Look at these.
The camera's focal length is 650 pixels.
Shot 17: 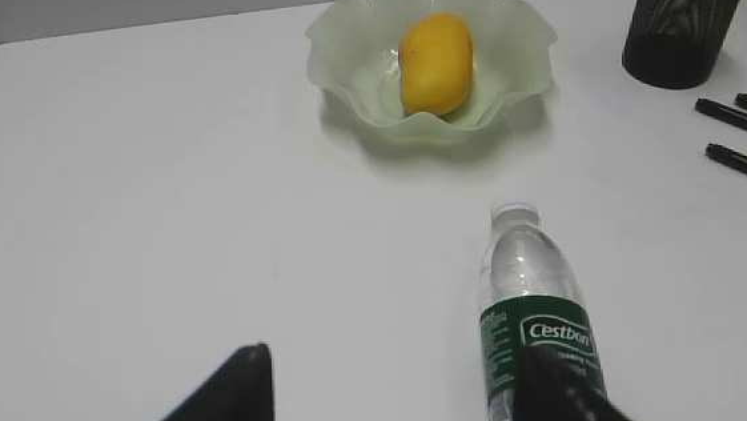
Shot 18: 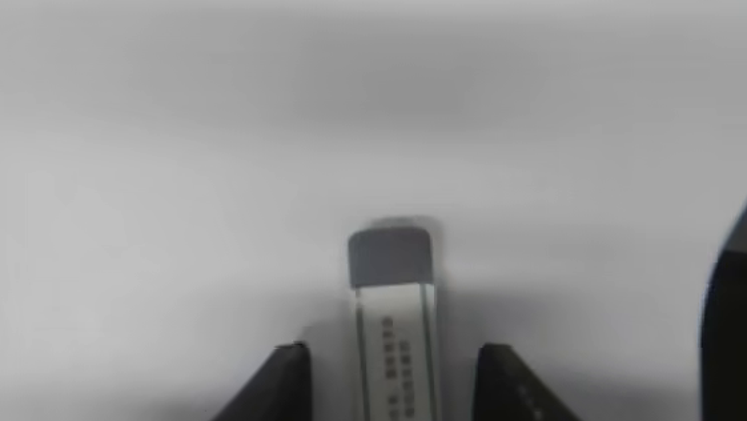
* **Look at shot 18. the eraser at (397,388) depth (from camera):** 4.7 inches
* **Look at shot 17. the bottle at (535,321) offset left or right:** 3.2 inches right
